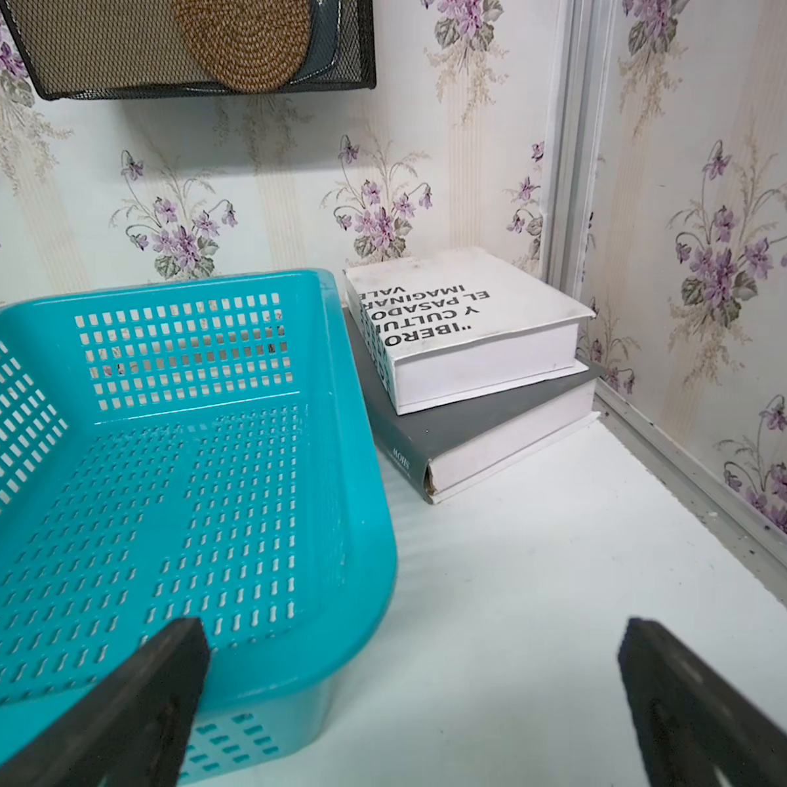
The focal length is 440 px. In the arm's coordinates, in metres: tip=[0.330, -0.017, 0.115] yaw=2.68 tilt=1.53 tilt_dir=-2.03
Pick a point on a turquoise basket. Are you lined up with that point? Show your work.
Turquoise basket: at (181, 353)
Going straight down, the gripper lands: below the picture
Error right in the picture ≈ -0.207 m
Error up in the picture ≈ 0.298 m
Picture right, in the arm's axes = (cos(yaw), sin(yaw)) = (cos(2.68), sin(2.68)) = (-0.895, 0.445)
Picture up, in the arm's axes = (-sin(yaw), cos(yaw)) = (-0.445, -0.895)
Move = error right · picture right + error up · picture up = -0.207 · (-0.895, 0.445) + 0.298 · (-0.445, -0.895) = (0.053, -0.359) m
Goal = tip + move = (0.330, -0.017) + (0.053, -0.359) = (0.383, -0.376) m
Length of the move = √(0.053² + (-0.359)²) = 0.363 m
Lined up (within 0.02 m)? 0.363 ≥ 0.02, so no
